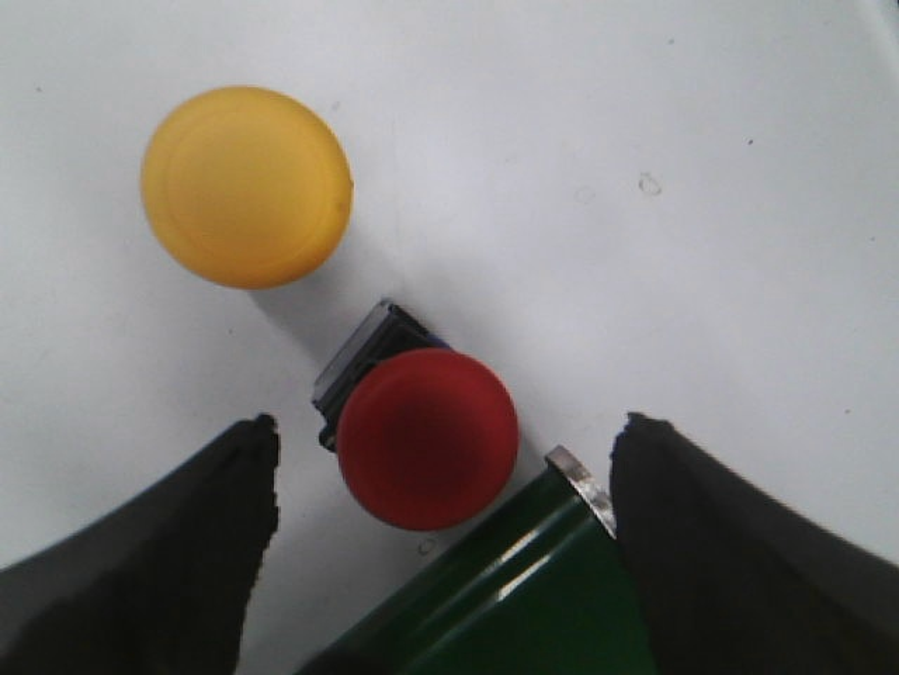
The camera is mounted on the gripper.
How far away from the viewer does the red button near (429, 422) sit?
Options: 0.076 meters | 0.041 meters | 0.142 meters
0.142 meters
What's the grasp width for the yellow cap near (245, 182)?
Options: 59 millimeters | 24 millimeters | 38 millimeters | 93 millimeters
38 millimeters
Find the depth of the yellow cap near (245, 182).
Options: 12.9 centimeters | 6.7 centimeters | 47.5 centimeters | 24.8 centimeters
12.9 centimeters
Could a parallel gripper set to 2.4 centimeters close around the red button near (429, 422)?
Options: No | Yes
No
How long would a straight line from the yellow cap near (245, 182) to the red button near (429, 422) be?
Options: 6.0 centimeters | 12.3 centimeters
6.0 centimeters
